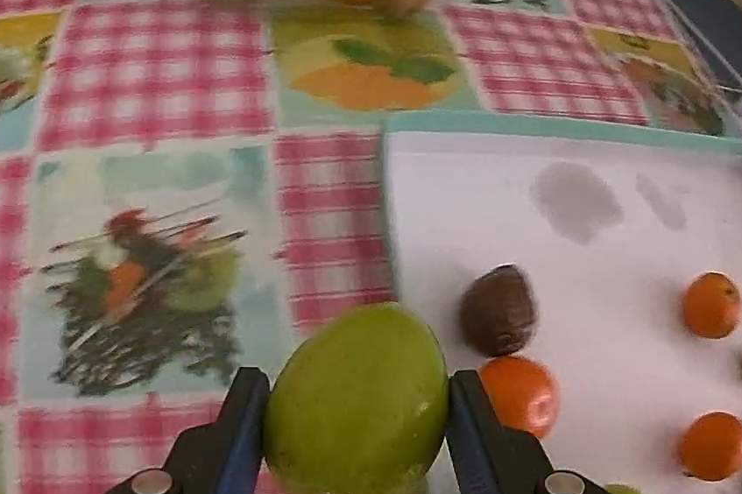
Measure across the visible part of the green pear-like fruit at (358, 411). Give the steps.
Physical size: about 3.5 cm
Endpoints: (286, 363), (433, 460)
Size in pixels = sqrt((433 - 286)^2 + (460 - 363)^2) = 176 px
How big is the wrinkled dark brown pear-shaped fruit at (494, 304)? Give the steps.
Physical size: about 3.4 cm
Endpoints: (485, 273), (509, 355)
Size in pixels = sqrt((509 - 485)^2 + (355 - 273)^2) = 85 px
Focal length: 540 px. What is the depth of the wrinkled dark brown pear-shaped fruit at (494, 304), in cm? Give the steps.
Depth = focal length * physical size / size in pixels = 540 * 3.4 / 85 = 21.6 cm
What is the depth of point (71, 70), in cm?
26.2
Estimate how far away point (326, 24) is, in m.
0.310
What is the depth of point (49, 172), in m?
0.233
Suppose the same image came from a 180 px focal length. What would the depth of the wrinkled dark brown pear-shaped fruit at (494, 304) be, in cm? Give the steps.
Depth = focal length * physical size / size in pixels = 180 * 3.4 / 85 = 7.2 cm
